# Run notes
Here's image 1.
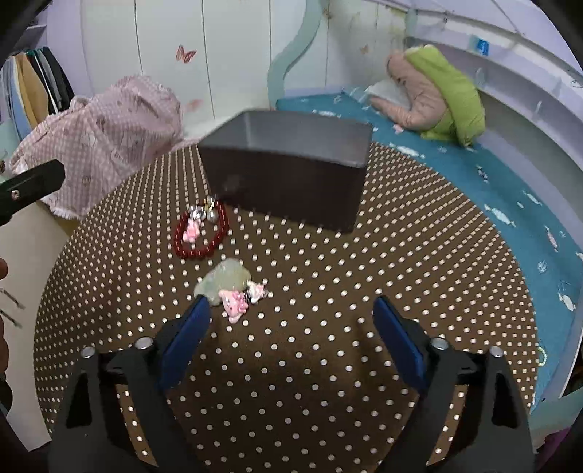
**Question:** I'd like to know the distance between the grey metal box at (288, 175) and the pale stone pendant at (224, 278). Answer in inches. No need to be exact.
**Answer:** 4

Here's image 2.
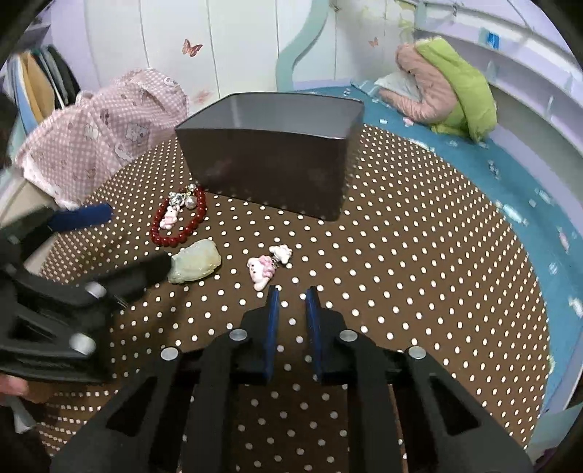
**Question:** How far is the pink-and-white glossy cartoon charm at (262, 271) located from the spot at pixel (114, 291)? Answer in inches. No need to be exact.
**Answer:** 3

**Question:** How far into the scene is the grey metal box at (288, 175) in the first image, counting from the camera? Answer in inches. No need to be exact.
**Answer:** 7

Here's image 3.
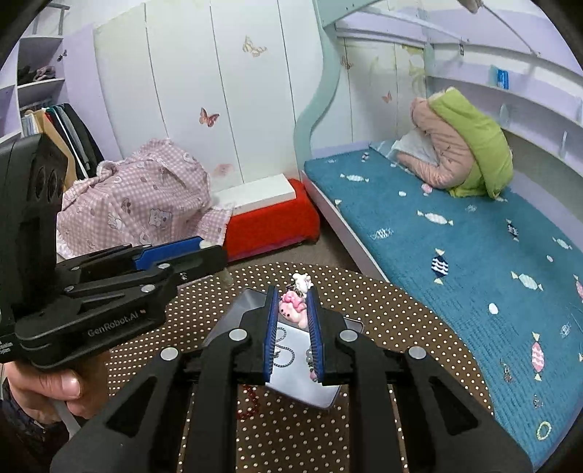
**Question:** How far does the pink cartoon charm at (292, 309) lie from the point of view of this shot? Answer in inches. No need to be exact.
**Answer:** 5

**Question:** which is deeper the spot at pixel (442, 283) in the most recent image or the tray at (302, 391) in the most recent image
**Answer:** spot at pixel (442, 283) in the most recent image

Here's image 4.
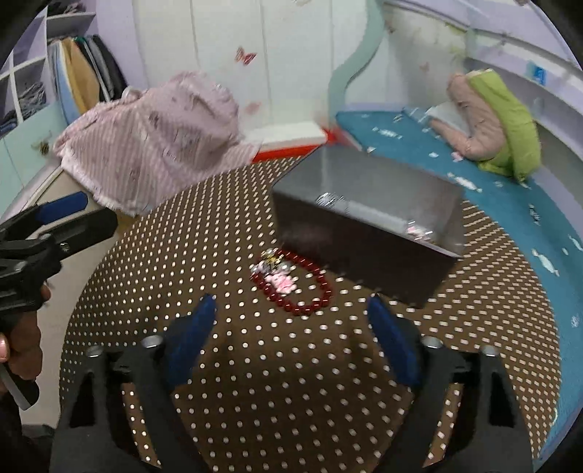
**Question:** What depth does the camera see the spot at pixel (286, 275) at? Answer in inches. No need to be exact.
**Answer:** 8

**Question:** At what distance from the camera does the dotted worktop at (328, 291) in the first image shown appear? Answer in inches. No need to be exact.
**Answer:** 6

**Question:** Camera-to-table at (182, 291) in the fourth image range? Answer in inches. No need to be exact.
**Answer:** 7

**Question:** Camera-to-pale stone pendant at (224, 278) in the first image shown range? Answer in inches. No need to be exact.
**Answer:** 6

